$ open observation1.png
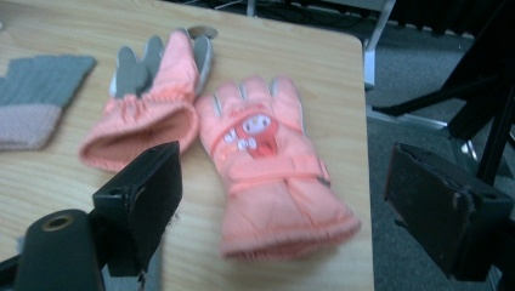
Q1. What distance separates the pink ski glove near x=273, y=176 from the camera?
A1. Estimated at 18.9 centimeters.

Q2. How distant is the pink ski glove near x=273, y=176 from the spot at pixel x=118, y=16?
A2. Around 41.0 centimeters, point to point.

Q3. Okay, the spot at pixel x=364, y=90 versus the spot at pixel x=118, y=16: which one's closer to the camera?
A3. That's the spot at pixel x=364, y=90.

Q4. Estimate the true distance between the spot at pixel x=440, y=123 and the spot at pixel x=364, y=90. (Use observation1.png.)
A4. Best guess: 111.4 centimeters.

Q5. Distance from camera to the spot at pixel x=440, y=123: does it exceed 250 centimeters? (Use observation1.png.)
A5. No.

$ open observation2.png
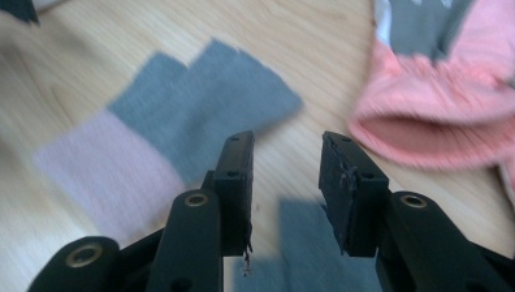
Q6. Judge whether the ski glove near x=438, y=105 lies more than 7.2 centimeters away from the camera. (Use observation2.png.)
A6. Yes.

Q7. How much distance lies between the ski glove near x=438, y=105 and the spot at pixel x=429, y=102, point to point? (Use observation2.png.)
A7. ~0.5 centimeters

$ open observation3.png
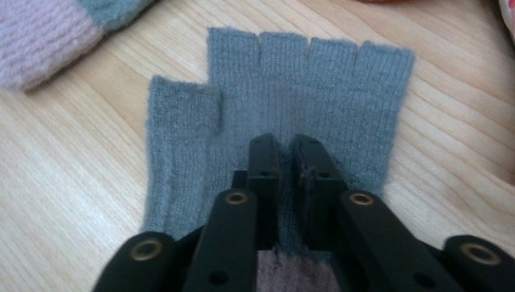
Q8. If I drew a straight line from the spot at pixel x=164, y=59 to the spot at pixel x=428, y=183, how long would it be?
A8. Around 13.9 centimeters.

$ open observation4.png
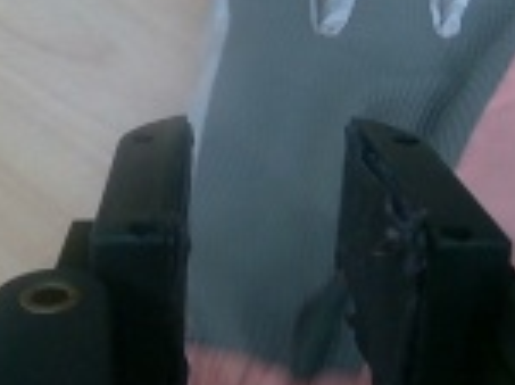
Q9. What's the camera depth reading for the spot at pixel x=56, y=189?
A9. I'd estimate 17.6 centimeters.

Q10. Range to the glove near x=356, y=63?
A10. It's 16.0 centimeters away.

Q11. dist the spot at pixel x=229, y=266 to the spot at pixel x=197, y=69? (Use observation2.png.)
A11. 14.1 centimeters

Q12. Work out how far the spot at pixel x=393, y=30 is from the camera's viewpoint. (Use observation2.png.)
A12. 21.7 centimeters from the camera.

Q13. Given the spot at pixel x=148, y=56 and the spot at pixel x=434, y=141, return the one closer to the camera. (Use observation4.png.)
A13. It's the spot at pixel x=434, y=141.

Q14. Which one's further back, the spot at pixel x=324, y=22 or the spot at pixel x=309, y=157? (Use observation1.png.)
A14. I'd go with the spot at pixel x=324, y=22.

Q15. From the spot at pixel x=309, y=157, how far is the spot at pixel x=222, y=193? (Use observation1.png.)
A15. The distance is about 8.2 centimeters.

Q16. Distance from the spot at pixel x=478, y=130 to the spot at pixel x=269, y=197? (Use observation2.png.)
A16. Around 13.5 centimeters.

